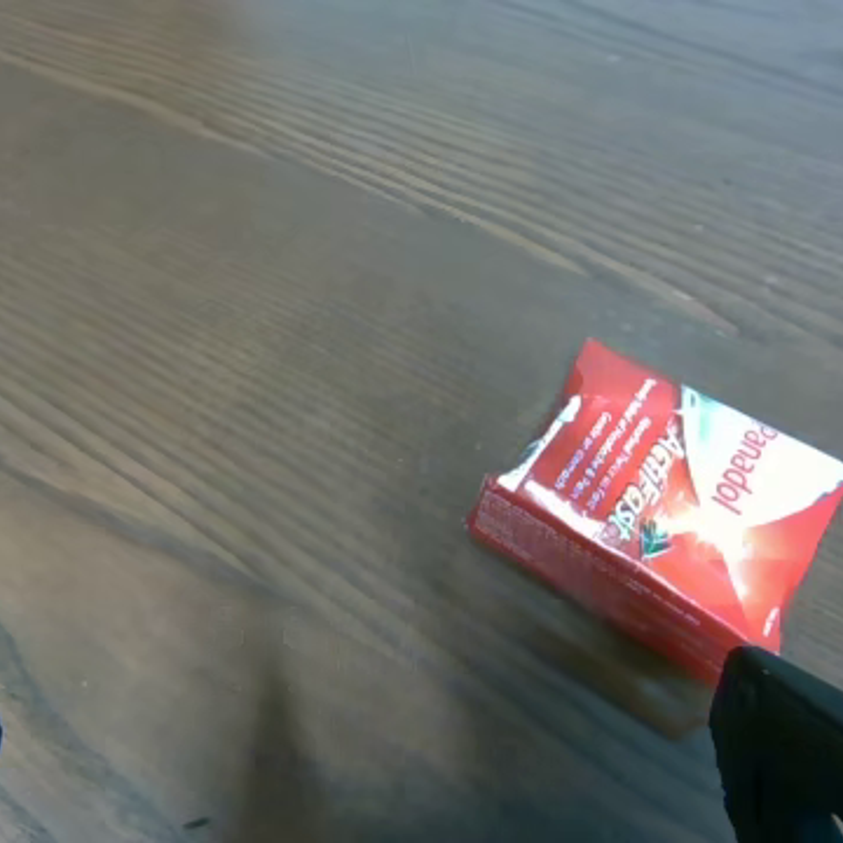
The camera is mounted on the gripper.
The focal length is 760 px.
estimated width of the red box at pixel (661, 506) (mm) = 76
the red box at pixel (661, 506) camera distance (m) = 0.203
